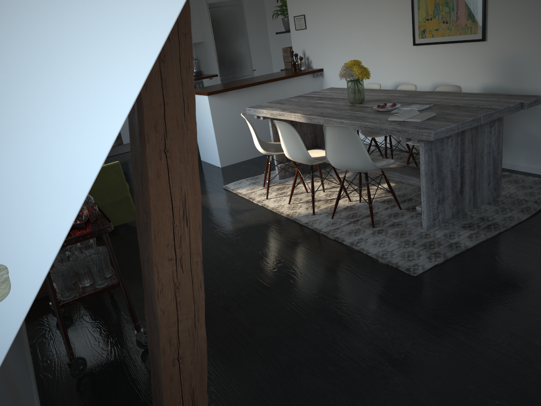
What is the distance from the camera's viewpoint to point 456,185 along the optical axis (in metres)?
3.36

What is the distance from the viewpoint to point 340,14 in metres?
5.56

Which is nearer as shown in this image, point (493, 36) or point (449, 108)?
point (449, 108)

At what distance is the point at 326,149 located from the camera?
3.55m

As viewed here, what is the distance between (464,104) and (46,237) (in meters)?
3.32

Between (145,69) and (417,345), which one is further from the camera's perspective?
(417,345)

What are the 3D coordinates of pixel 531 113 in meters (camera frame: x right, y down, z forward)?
(2.20, -0.75, 3.94)

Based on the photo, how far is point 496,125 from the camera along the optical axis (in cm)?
344

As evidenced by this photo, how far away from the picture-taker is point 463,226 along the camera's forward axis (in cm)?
329

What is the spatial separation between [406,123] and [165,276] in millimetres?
2239

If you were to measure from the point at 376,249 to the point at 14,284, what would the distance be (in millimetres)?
2749

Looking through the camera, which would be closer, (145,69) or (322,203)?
(145,69)

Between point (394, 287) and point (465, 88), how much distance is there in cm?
257

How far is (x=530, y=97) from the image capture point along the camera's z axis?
130 inches

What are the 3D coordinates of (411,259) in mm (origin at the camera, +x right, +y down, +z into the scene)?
(893, 359, 2960)

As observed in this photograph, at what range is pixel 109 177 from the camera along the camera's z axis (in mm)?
4061

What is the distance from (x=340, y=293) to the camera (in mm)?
2729

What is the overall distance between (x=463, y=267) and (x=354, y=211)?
3.86 ft

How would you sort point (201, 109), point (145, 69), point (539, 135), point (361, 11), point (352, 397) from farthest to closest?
point (201, 109) → point (361, 11) → point (539, 135) → point (352, 397) → point (145, 69)

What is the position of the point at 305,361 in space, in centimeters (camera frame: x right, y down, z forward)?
(17, 75, 222)

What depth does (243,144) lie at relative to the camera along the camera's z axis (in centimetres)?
584

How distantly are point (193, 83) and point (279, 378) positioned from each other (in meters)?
1.44

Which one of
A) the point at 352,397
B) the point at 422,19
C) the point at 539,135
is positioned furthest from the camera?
the point at 422,19
